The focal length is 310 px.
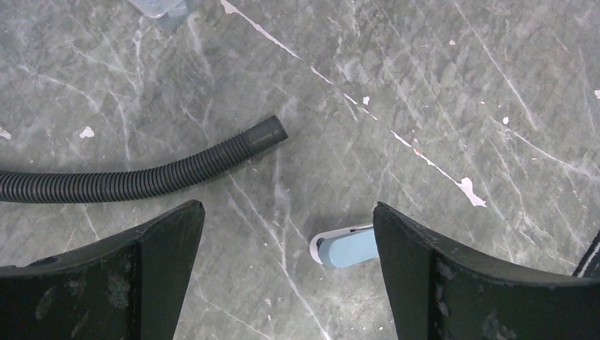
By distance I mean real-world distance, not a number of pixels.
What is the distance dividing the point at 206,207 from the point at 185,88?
0.113 metres

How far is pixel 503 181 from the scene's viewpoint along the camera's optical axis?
0.963 feet

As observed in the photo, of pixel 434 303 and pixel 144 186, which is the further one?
pixel 144 186

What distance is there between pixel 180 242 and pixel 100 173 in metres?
0.179

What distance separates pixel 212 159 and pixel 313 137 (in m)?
0.094

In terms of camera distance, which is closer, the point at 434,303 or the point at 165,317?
the point at 434,303

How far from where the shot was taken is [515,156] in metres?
0.298

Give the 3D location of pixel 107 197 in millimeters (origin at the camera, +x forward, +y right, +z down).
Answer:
(250, -158, 21)

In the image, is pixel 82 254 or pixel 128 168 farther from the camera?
pixel 128 168

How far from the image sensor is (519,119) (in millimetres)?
303

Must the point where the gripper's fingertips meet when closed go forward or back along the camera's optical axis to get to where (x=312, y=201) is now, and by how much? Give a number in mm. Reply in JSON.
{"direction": "forward", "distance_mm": 131}

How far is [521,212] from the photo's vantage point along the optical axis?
29.1 cm

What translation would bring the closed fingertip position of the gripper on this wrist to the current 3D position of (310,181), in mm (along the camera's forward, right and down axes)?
(133, 17, -8)

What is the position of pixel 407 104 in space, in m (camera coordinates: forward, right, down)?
(0.298, 0.106, -0.066)

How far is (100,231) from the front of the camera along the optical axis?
265 mm

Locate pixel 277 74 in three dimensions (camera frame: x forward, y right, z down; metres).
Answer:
(0.294, -0.021, -0.093)

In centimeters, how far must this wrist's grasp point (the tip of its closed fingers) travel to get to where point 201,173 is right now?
13.2

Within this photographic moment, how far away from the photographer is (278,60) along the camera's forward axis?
0.296m

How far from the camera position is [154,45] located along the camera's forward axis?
29.0cm

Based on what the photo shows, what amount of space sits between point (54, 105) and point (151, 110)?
0.287 feet

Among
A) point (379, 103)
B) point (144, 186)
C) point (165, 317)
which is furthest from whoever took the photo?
point (379, 103)

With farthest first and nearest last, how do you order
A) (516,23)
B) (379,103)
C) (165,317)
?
(516,23)
(379,103)
(165,317)

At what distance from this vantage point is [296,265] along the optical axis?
0.271 metres

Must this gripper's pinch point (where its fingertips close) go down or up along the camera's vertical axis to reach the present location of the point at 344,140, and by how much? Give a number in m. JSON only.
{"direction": "up", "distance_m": 0.047}

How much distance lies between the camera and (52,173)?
250 mm

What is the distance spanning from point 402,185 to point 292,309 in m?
0.150

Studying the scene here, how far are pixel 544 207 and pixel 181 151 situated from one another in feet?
1.147
